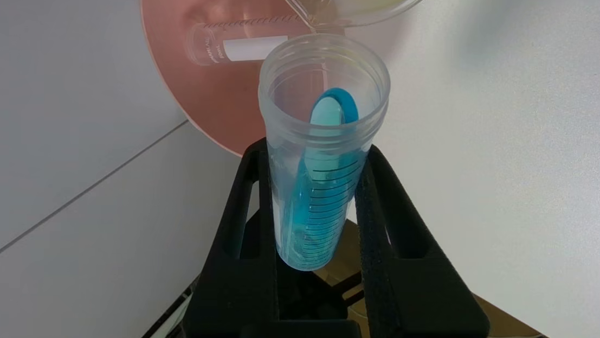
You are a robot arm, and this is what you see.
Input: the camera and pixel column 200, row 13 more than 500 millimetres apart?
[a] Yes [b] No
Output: b
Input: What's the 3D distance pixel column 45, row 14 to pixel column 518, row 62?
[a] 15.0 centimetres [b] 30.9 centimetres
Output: b
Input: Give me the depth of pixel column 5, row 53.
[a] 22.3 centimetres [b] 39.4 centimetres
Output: a
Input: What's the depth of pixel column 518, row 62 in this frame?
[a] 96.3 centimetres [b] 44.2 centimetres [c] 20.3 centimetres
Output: c
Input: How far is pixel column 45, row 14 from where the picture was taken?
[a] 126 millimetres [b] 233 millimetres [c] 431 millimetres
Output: b
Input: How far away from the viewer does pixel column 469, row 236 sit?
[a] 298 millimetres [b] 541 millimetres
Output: a
